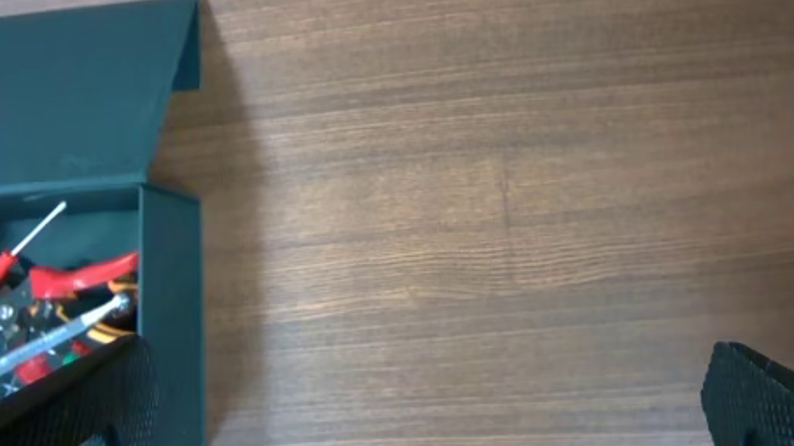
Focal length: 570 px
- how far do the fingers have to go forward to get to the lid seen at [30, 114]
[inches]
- Around 11.4 in to go.
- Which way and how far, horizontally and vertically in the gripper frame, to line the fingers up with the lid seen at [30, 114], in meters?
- Shift 0.276 m left and 0.060 m down.
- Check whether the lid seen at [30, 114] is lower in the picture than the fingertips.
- No.
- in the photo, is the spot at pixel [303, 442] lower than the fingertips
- Yes.
